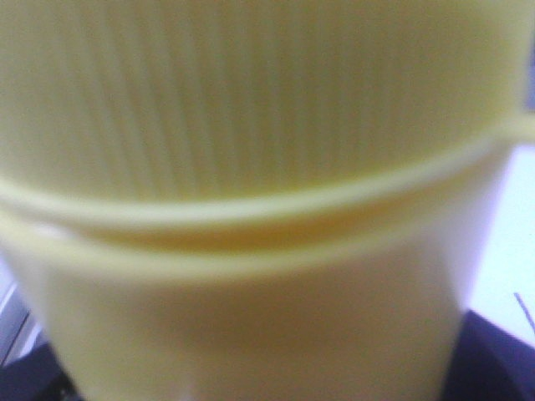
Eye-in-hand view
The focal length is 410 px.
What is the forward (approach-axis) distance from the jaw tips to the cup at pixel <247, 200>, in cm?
Roughly 5.7 centimetres
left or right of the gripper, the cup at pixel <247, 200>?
Left
